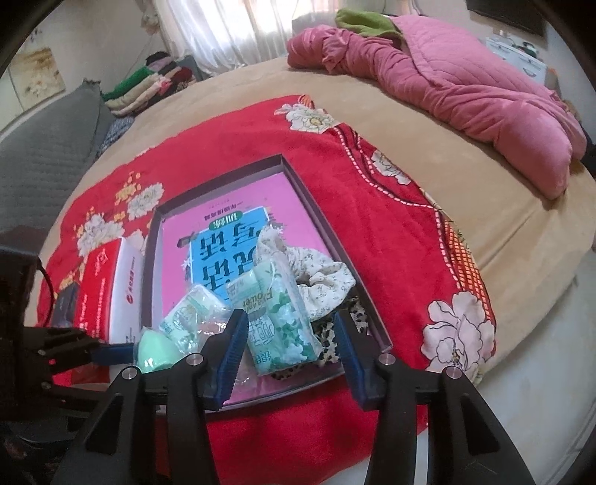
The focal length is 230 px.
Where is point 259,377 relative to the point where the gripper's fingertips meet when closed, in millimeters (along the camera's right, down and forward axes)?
(-29, 62, 36)

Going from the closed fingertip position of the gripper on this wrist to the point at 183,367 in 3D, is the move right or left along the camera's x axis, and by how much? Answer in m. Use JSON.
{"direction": "left", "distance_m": 0.041}

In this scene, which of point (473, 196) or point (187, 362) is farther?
point (473, 196)

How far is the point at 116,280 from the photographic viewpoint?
0.189 m

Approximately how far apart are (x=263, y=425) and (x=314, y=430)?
0.043 metres

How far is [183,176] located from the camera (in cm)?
41.5

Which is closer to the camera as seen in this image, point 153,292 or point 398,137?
point 153,292

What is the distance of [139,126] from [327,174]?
127.0 centimetres

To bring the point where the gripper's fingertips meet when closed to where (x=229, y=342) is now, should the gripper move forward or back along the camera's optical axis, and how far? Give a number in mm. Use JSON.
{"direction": "back", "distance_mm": 39}

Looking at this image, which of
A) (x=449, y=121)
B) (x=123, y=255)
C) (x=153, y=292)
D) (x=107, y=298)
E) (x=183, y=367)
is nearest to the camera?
(x=183, y=367)

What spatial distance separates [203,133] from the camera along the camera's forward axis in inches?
20.06

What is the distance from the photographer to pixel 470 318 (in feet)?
0.550

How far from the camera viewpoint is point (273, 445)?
0.149 metres

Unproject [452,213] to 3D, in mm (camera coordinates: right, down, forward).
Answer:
(206, -54, 245)

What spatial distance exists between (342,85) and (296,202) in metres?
0.586

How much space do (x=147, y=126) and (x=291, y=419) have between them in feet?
4.155

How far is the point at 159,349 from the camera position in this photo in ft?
0.481

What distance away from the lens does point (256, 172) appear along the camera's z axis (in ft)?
1.104

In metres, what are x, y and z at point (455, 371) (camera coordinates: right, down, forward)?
(0.061, 0.044, 0.062)

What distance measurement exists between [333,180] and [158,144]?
1.866 feet

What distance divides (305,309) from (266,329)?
0.101 ft

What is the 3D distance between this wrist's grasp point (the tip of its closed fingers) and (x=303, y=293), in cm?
4.4

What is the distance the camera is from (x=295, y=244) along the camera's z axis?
0.260 m

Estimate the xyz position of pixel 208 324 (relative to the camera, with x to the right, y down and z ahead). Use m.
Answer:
(-0.079, 0.064, 0.197)

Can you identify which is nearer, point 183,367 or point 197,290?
point 183,367

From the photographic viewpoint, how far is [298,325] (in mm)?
145

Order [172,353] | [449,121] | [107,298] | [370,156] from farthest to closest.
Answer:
[449,121] > [370,156] > [107,298] > [172,353]
